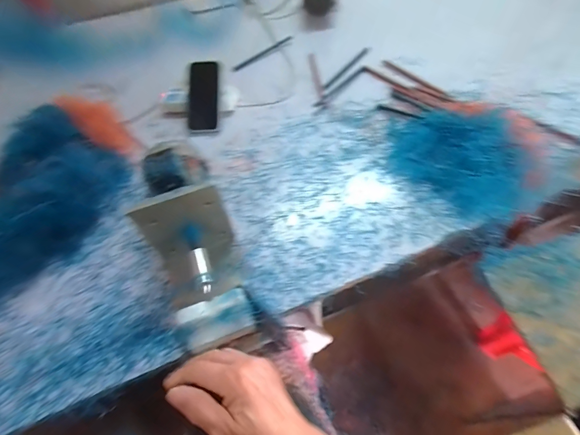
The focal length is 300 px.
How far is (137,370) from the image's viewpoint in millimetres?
394

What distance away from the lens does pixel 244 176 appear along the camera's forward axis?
1.916 ft

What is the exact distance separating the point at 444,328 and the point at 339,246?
850mm

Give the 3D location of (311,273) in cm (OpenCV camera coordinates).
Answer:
(3.2, 8.4, 45.6)

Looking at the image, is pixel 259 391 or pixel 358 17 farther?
pixel 358 17

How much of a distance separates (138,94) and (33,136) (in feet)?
1.51

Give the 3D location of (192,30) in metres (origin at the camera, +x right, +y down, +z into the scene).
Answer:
(-0.347, -0.669, 1.088)

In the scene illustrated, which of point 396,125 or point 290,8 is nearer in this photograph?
point 396,125

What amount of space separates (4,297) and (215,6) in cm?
111.1

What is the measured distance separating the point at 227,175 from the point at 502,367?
3.625 ft

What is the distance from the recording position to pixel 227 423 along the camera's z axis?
243 mm

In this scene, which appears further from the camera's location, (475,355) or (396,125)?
(475,355)

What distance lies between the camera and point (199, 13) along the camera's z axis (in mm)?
1068

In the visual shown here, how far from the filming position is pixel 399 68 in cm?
73.2

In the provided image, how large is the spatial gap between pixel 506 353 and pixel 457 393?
0.694 feet

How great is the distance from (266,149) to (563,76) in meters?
0.67

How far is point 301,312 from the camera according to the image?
0.81 meters

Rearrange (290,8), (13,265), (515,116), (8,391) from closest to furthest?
(8,391) < (13,265) < (515,116) < (290,8)

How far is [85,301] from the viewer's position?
1.487ft

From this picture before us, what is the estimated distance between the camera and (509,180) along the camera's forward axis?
499 mm

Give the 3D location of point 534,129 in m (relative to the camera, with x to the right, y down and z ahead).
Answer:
(0.441, -0.159, 0.549)

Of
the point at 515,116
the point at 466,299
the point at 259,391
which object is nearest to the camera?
the point at 259,391

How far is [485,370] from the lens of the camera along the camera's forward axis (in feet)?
3.45
